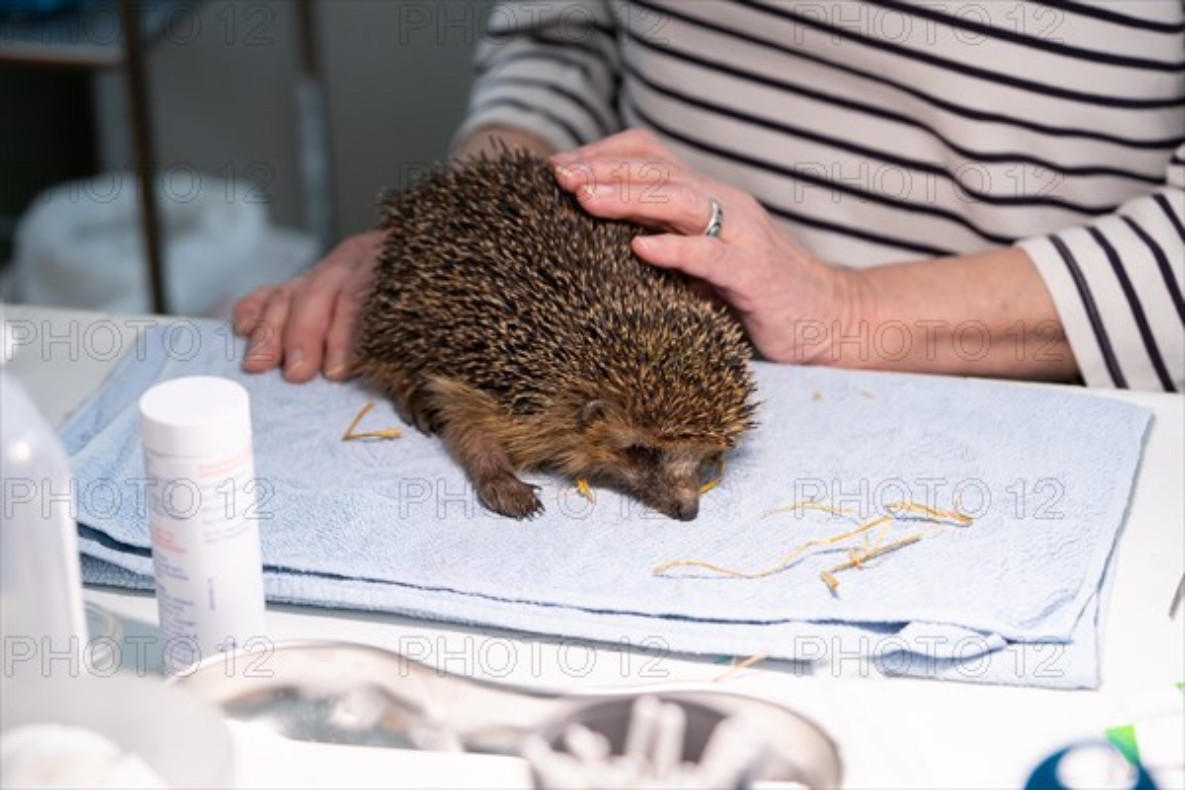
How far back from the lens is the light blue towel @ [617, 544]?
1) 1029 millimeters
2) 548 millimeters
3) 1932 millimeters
1) 1029 millimeters
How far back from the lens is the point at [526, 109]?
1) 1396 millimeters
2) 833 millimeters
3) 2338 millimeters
1) 1396 millimeters
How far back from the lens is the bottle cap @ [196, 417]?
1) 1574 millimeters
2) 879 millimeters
2) 879 millimeters
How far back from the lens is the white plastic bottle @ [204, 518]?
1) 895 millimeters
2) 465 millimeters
1) 895 millimeters
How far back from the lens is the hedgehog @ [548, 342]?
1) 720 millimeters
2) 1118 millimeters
2) 1118 millimeters
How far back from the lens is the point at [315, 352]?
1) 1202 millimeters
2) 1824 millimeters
1) 1202 millimeters
